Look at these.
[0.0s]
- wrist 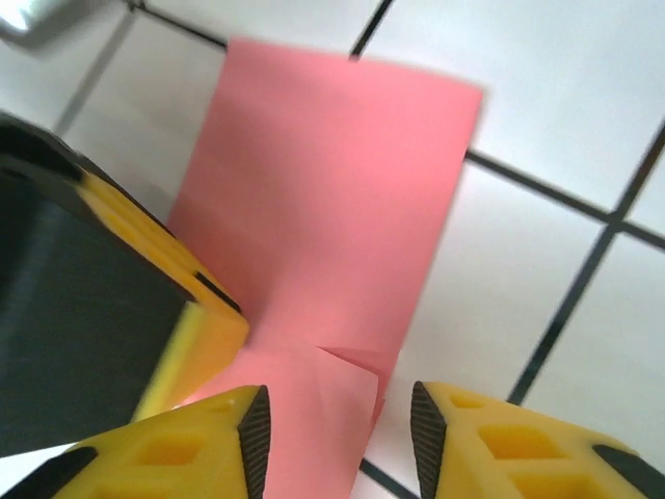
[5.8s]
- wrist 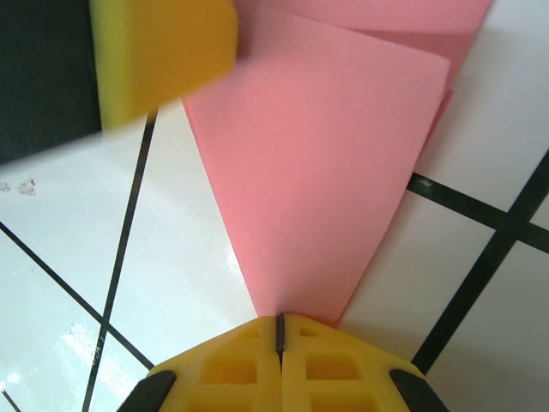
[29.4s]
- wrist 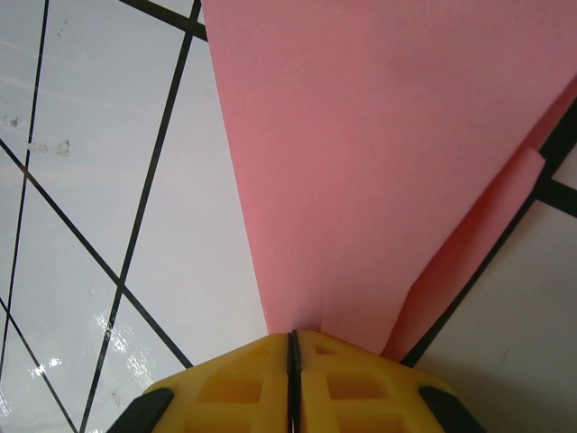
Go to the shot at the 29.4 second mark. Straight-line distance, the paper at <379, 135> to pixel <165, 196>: 0.08 m.
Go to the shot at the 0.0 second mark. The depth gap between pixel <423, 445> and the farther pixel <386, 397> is 0.04 m.
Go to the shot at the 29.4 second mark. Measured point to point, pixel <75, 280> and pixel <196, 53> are 0.12 m apart.
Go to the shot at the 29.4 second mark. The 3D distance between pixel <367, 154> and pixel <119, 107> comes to 0.10 m.
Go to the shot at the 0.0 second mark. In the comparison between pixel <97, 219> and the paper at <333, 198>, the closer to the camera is pixel <97, 219>.
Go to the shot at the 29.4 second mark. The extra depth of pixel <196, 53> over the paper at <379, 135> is 0.03 m.
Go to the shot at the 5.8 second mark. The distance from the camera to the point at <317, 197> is 0.08 m.
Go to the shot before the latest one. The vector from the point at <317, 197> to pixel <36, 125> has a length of 0.06 m.
